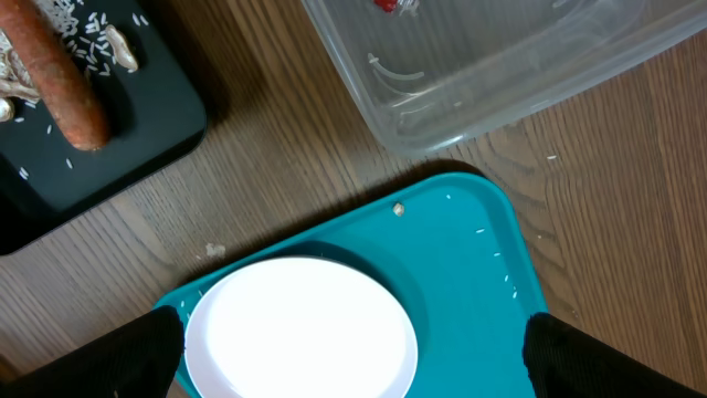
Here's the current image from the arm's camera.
How should the jaws travel relative to themselves to get to the orange sausage @ [70, 98]?
17.3 cm left, 3.3 cm up and 14.9 cm forward, relative to the hand.
How far away from the viewer does the teal tray @ [443, 253] sit?
Its depth is about 28.3 cm.
how much left or right till im lined up with the teal tray @ [443, 253]
Just about 7.0 cm right.
Is the fingertip distance to the black tray @ [150, 101] shorter than 9.9 cm?
No
